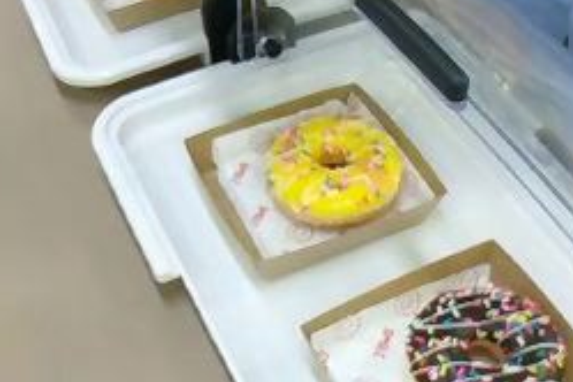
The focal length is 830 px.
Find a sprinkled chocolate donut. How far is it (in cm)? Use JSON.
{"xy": [486, 353], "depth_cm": 45.8}
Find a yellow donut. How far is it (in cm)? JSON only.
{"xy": [332, 169], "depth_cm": 55.8}
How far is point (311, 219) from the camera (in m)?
0.543
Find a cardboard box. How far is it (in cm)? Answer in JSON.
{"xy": [394, 222], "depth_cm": 54.3}
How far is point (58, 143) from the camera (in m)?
0.630
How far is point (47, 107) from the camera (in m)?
0.658
